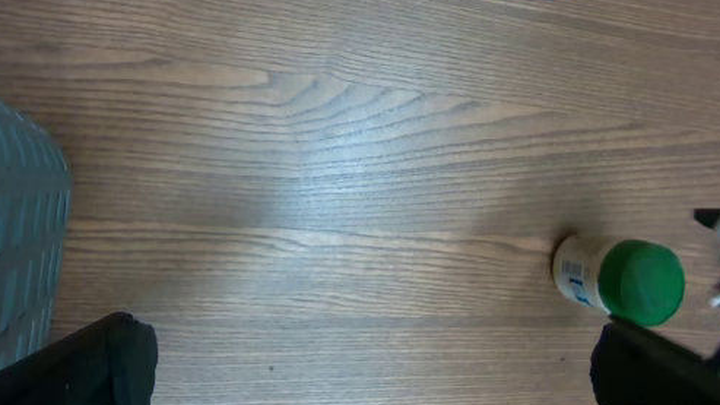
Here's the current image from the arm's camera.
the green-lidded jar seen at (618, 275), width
58 mm.
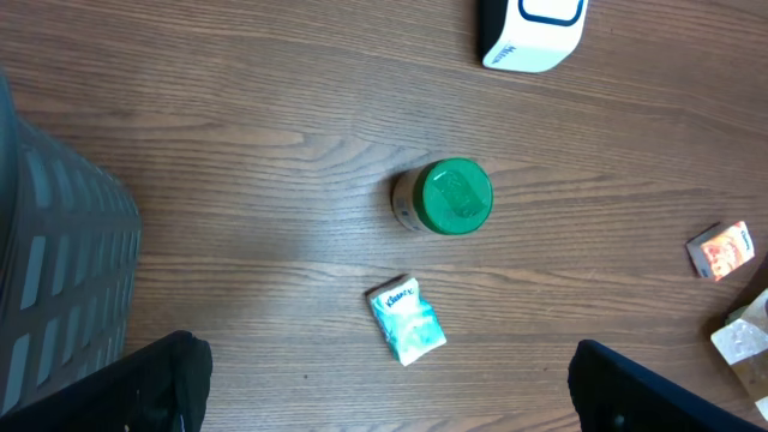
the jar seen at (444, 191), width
61 mm.
